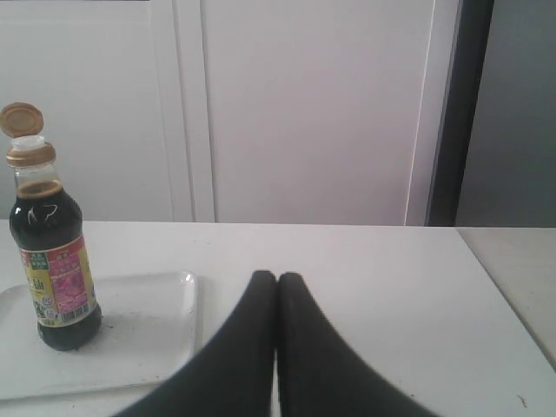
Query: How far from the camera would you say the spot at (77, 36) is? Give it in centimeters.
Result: Approximately 106.3 centimeters
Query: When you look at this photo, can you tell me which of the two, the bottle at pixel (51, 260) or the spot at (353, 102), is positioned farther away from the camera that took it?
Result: The spot at (353, 102)
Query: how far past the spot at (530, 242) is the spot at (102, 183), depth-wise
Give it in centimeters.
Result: Approximately 51.0 centimeters
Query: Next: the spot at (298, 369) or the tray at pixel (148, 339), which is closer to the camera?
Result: The spot at (298, 369)
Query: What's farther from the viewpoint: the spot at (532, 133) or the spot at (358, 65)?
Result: The spot at (358, 65)
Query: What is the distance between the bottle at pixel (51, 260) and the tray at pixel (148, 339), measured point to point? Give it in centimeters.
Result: Approximately 14.2 centimeters
